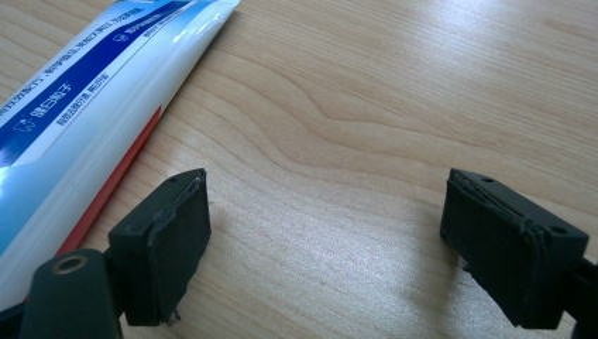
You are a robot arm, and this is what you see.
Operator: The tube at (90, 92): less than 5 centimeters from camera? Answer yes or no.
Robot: No.
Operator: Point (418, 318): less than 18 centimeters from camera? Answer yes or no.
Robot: Yes.
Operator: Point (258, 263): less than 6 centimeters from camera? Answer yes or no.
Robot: No.
